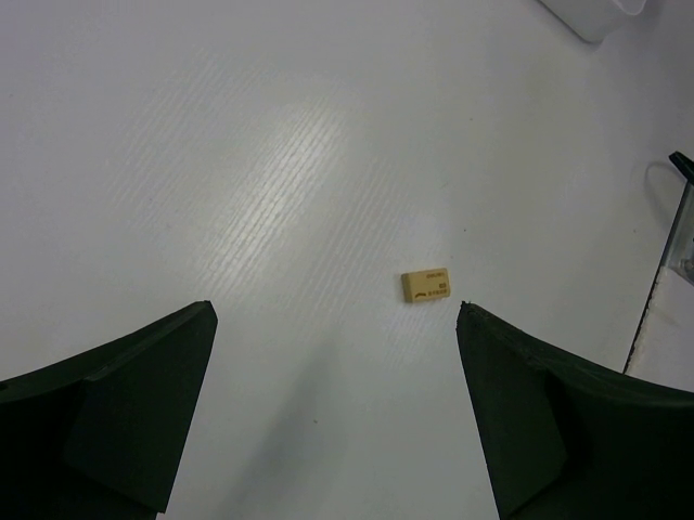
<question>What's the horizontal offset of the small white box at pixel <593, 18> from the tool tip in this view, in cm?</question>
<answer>right 22.9 cm</answer>
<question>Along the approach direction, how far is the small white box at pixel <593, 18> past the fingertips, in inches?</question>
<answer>13.0 in</answer>
